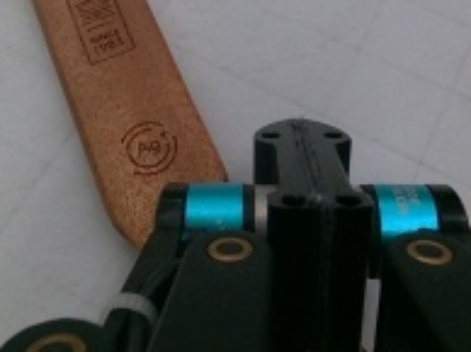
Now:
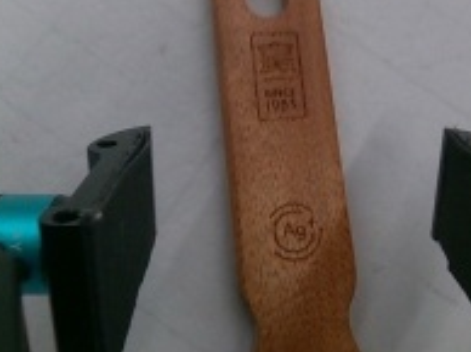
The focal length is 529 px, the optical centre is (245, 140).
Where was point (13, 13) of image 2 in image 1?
out of view
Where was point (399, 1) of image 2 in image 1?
[238, 11]
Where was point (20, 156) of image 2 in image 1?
out of view
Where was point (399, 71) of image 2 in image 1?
[239, 76]
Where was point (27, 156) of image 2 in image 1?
out of view
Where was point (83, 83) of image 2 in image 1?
out of view
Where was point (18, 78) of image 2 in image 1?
out of view
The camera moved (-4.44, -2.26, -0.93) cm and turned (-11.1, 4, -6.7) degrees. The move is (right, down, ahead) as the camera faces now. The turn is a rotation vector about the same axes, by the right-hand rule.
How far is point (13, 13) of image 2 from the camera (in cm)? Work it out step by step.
In image 1: out of view, so can't triangulate
Estimated depth ≈ 12.2 cm
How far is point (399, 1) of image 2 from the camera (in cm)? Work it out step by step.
In image 1: (238, 11)
Lens distortion: small
Corrected for the turn = (238, 11) rotated by (11.1, -4, 6.7) degrees = (222, -107)
Disparity in x = 222 - 399 = -177 px
Pixels from centre = 222 - 245 = -23 px
Depth = (focal length × move right - pixels from centre × move ahead) / disparity = (529 × (-4.44) - (-23) × (-0.93)) / (-177) = (-2348.76 - 21.39) / (-177) = -2370.15 / (-177) = 13.4 cm
